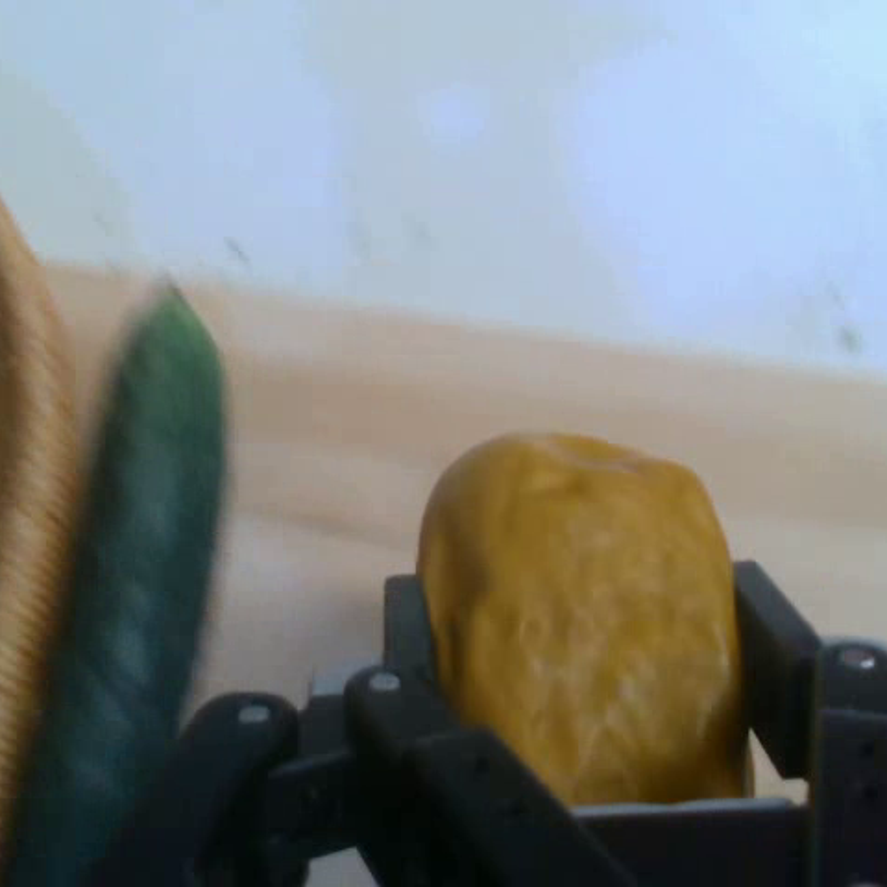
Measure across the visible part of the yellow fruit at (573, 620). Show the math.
True span ≈ 4.3 cm
Opposite edges: (435, 634), (735, 605)
Apparent span = √((735 - 435)² + (634 - 605)²) = 301 px
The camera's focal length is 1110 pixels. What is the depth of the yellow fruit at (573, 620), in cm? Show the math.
Distance = focal length · true span / apparent span = 1110 · 4.3 / 301 = 15.9 cm
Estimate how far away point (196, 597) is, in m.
0.28
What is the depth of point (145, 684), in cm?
26.2
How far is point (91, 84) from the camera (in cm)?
37.5
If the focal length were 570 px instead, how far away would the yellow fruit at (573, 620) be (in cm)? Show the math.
Distance = focal length · true span / apparent span = 570 · 4.3 / 301 = 8.1 cm
